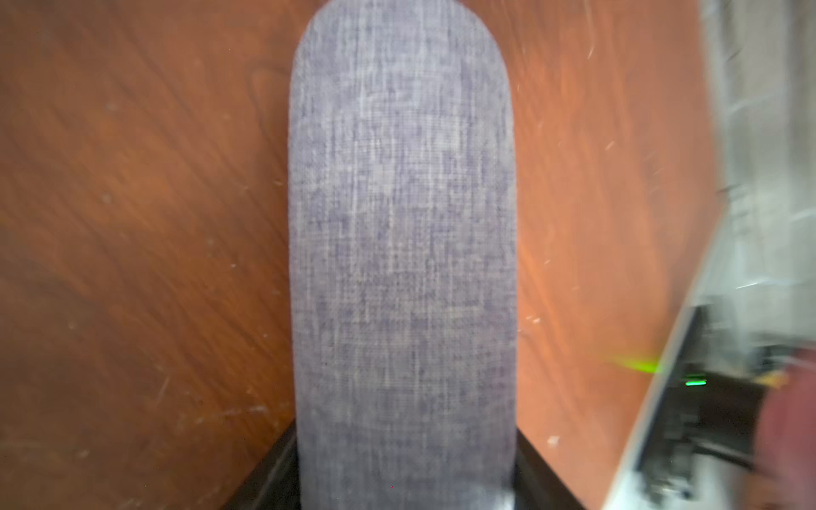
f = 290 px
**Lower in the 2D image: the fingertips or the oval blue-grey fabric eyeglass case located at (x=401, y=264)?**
the fingertips

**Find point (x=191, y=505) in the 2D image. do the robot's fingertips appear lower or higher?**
higher

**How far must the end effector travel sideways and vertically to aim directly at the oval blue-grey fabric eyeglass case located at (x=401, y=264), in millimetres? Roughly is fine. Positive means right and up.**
[+0, +57]

